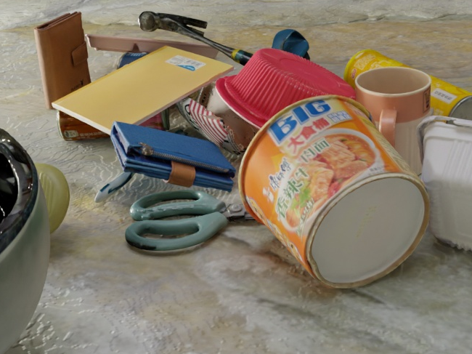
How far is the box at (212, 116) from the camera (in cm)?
87.4
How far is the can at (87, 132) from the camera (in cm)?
91.4
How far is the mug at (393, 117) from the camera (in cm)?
74.0
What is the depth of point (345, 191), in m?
0.538
